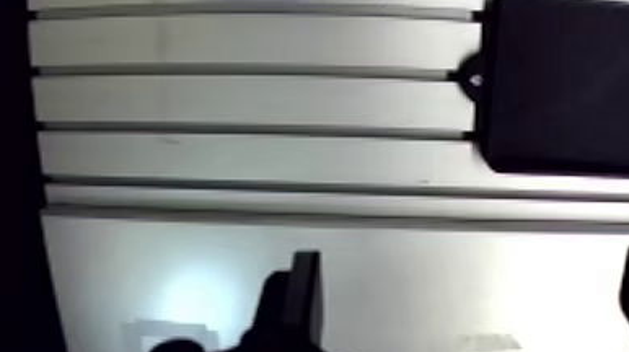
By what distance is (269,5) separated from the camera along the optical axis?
485 mm

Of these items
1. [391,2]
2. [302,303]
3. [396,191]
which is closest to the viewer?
[302,303]

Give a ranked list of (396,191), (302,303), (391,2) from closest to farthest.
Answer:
1. (302,303)
2. (391,2)
3. (396,191)

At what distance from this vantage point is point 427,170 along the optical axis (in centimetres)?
52.0

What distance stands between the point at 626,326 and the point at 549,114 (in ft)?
0.779

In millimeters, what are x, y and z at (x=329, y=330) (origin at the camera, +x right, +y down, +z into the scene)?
(13, 142, 567)

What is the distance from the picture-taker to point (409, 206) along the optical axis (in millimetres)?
532

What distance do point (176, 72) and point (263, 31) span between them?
82 mm

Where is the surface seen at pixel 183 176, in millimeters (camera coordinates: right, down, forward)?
(-114, 0, 535)

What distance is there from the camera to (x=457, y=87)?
495 mm

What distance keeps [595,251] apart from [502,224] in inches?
3.74

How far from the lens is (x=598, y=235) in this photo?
20.54 inches

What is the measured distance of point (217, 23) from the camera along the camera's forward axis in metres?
0.490

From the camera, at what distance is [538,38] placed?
0.473m

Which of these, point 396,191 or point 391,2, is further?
point 396,191

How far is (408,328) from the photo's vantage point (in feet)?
1.844

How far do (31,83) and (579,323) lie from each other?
555 millimetres

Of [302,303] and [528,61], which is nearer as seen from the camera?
[302,303]

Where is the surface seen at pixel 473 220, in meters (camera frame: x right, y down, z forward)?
(0.138, 0.039, 0.533)

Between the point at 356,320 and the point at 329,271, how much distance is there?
0.056 m

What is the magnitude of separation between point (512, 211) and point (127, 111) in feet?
1.128

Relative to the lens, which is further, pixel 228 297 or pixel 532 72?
pixel 228 297

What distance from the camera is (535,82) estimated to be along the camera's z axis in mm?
485
